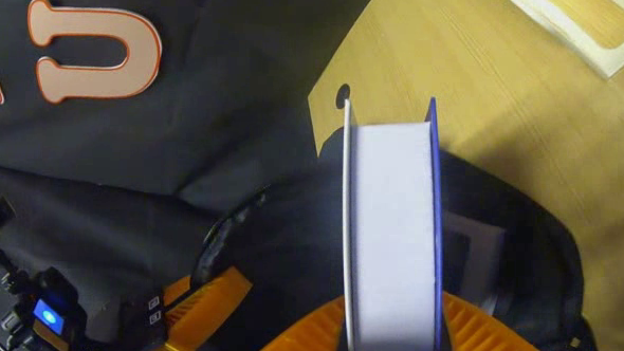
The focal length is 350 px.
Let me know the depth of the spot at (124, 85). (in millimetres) Looks like 608 millimetres.
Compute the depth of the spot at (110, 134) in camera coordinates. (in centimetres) Roughly 73.0 centimetres from the viewpoint.
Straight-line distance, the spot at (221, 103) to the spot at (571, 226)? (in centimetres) Close to 70.7 centimetres.
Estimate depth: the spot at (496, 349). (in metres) It's 0.085 metres away.
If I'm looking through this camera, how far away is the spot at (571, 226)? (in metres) Roughly 0.246 metres.
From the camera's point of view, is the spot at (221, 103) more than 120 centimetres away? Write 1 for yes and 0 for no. 0
